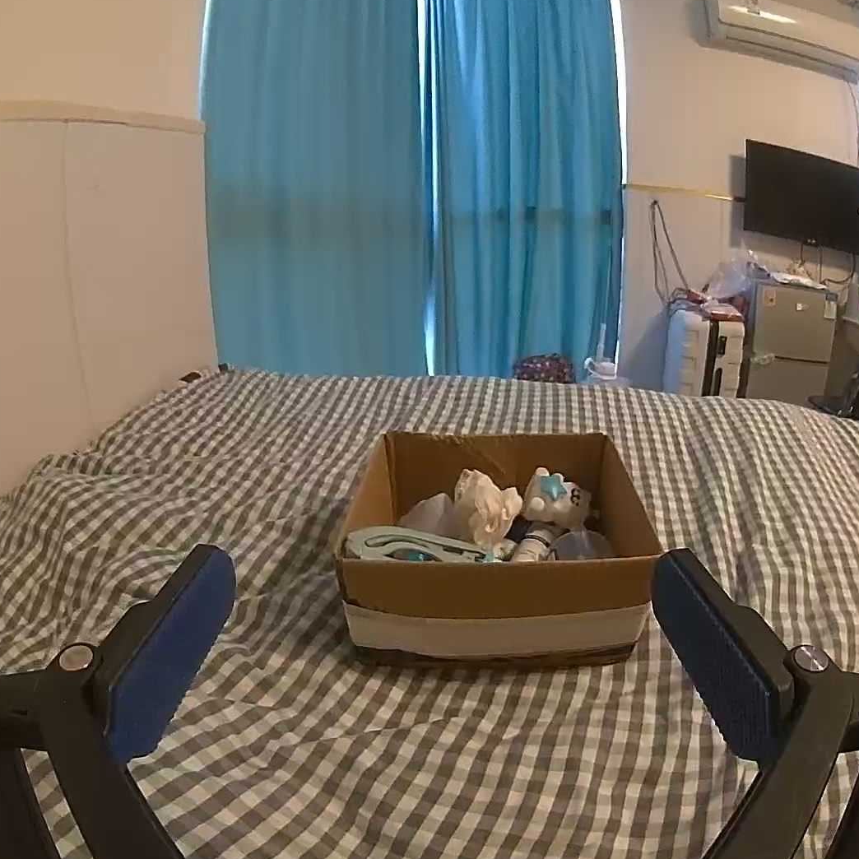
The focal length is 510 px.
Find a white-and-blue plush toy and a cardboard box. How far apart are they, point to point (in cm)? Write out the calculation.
White-and-blue plush toy: pixel (559, 502), depth: about 43.7 cm
Cardboard box: pixel (550, 613), depth: about 30.8 cm
Difference in the image plane: about 6.0 cm
Depth difference = 43.7 - 30.8 = 12.9 cm
Straight-line distance = sqrt(difference in the image plane^2 + depth difference^2) = sqrt(6.0^2 + 12.9^2) = 14.2 cm
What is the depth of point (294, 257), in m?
1.282
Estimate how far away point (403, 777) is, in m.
0.241
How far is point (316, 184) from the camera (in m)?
1.327
